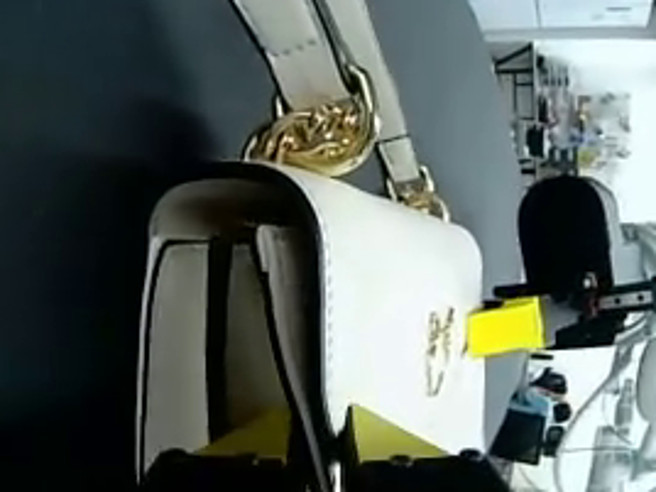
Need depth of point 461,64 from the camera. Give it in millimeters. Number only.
475
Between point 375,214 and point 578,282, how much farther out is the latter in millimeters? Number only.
172
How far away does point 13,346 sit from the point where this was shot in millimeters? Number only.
81
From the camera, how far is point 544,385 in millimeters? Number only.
4932
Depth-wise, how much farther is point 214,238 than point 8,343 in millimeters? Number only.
33
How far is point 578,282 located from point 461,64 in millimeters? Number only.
265
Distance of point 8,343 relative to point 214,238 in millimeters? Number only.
50
